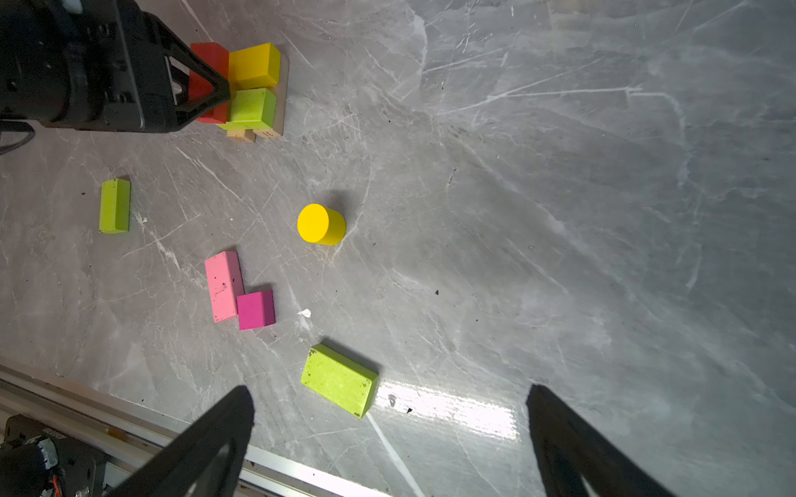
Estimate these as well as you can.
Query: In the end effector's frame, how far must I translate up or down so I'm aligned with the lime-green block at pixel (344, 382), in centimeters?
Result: Down by 10.7 cm.
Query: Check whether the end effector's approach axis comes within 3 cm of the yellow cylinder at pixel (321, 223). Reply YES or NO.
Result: NO.
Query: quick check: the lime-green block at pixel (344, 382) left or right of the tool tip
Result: Left.
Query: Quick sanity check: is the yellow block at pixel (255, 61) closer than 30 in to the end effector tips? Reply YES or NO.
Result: YES.
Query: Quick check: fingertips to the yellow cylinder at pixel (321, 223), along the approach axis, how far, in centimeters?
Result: Around 14.5 cm.
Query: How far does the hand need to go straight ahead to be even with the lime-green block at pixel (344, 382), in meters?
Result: Around 0.090 m.
